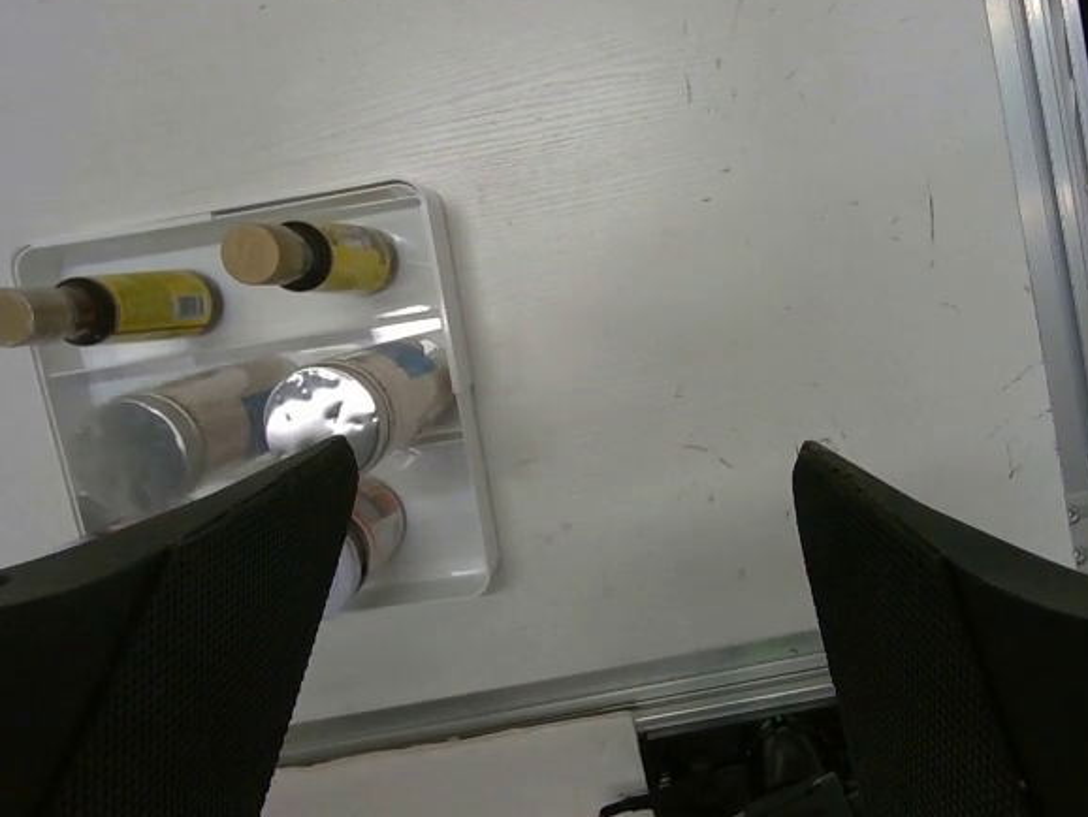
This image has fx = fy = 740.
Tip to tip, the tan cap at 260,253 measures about 3.8 centimeters.
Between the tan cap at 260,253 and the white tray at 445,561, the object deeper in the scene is the white tray.
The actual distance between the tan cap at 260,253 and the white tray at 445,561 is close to 25.6 centimeters.
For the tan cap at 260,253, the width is 2.6 centimeters.
